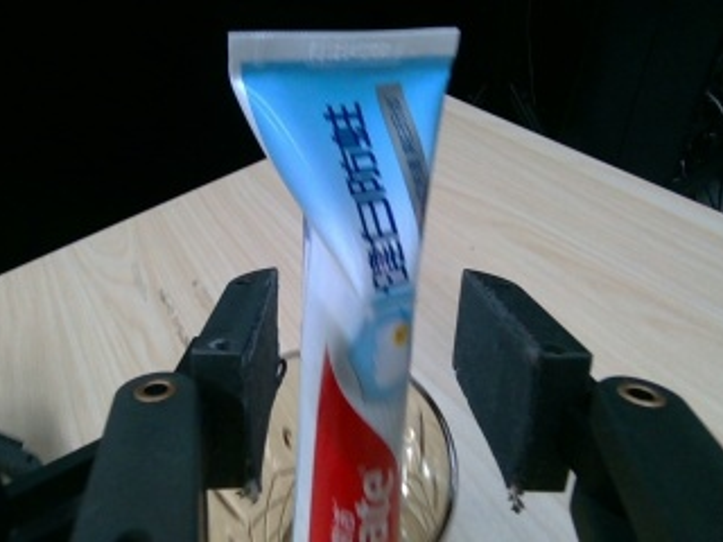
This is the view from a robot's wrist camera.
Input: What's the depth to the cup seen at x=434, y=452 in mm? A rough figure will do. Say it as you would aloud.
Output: one hundred forty-one millimetres
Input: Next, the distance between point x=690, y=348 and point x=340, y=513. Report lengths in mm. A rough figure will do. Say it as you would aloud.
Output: two hundred twenty-seven millimetres
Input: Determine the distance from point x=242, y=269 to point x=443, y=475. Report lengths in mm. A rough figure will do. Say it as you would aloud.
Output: two hundred forty-five millimetres
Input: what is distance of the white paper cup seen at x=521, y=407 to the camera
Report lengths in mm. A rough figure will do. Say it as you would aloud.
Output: not in frame
